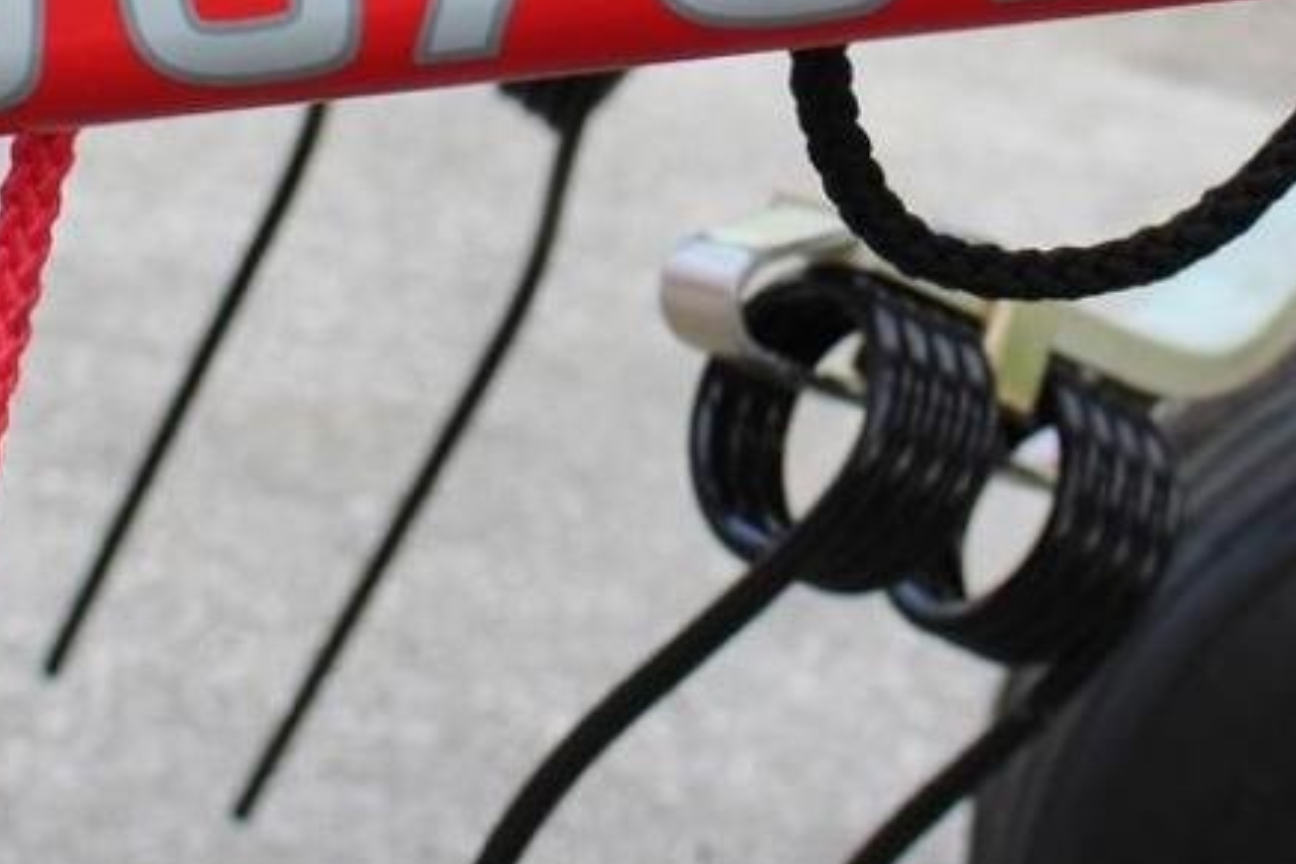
**Question:** What distance is the coil spring seen at (936,472) from the camera at? A rough figure will do.
**Answer:** 1.8 metres

